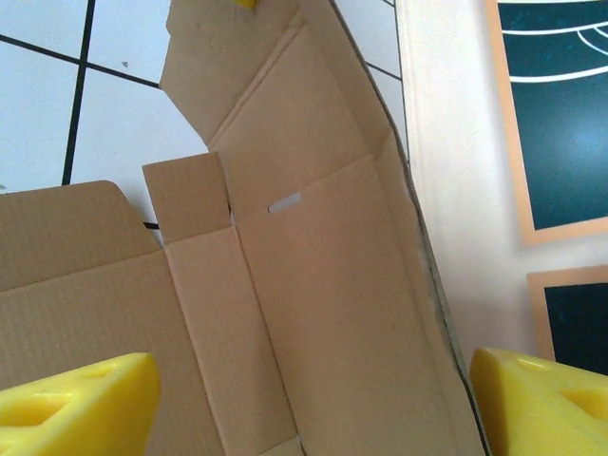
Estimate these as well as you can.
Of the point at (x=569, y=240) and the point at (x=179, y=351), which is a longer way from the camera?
The point at (x=569, y=240)

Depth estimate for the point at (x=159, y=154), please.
About 9.8 inches

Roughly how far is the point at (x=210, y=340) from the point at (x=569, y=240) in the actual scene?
About 10.0 inches

